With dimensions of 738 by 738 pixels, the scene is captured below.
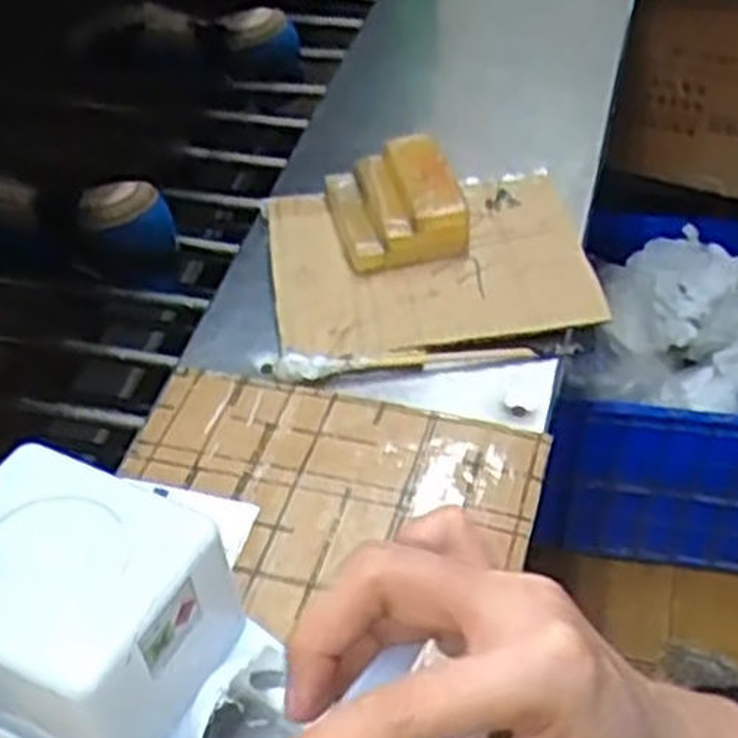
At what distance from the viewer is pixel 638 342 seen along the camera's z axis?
1.376 meters

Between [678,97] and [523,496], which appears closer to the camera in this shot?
[523,496]

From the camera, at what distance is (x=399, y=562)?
241 mm

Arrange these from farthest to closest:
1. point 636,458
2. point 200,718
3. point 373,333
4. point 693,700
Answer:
point 636,458 > point 373,333 > point 200,718 > point 693,700

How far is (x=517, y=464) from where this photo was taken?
576 mm

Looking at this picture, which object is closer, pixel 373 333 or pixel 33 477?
pixel 33 477

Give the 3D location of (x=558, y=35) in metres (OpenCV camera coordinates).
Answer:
(0.170, -0.294, 0.958)

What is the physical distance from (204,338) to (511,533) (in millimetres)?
243

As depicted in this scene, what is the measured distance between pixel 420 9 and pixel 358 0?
0.086 m

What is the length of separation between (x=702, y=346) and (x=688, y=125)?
1.045 ft

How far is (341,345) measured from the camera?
661 mm

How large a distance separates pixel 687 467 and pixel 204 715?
1073 mm

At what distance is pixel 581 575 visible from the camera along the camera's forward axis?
148.5cm

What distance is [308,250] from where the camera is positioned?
73.0 centimetres

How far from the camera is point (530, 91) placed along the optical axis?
91.8 centimetres

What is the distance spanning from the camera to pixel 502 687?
0.737 feet

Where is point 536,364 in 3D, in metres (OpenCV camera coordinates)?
(0.106, -0.001, 0.647)

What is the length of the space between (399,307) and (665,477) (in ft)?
2.667

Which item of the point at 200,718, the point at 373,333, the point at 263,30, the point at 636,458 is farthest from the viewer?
the point at 636,458

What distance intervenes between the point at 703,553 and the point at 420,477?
1038mm

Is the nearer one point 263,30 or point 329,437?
point 329,437

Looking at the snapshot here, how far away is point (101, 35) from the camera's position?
102.0 centimetres

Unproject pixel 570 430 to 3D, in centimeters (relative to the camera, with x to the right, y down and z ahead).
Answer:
(26.3, 8.4, 132.8)
